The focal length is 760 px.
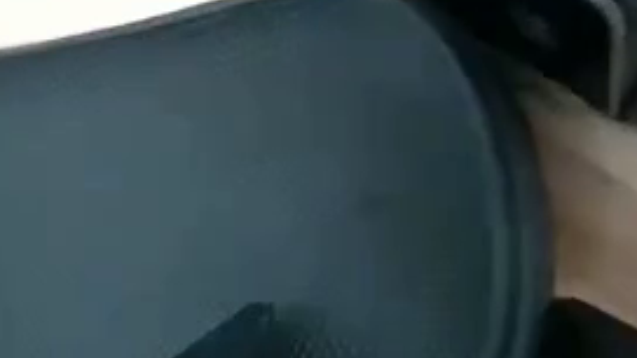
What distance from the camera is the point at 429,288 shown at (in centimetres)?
9.9

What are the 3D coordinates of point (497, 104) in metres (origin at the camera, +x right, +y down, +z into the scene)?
(0.024, -0.010, 0.100)

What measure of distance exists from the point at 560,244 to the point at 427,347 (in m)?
0.024

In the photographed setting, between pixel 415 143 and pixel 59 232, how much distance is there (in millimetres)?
60

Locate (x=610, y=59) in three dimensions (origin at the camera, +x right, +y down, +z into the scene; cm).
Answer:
(2.8, -1.1, 7.2)

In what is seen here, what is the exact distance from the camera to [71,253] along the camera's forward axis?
0.123 metres

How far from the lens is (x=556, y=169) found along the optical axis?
4.16 inches

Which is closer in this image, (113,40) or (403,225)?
(403,225)

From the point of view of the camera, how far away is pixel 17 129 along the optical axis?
12.9cm

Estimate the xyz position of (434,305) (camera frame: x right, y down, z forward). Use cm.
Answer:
(1.5, 1.7, 9.8)

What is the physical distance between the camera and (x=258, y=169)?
11.2 cm

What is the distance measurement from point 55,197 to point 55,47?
25 millimetres

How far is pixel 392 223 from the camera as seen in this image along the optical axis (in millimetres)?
103

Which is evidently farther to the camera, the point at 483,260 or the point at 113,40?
the point at 113,40

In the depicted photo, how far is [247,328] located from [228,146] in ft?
0.102

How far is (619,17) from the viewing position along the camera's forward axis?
61mm

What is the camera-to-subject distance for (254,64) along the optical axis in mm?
114

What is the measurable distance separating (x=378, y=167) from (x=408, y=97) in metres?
0.010

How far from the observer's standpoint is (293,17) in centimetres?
11.2
